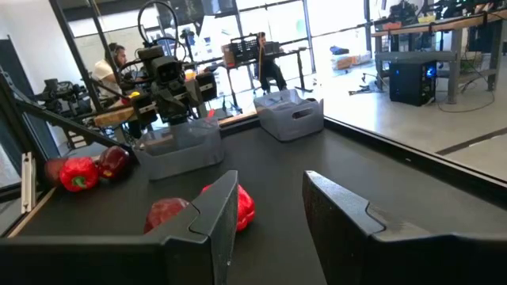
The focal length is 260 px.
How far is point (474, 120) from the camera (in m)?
2.141
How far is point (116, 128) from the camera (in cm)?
191.3
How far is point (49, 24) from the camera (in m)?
3.040
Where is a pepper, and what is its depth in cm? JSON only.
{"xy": [78, 171], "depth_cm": 56.7}
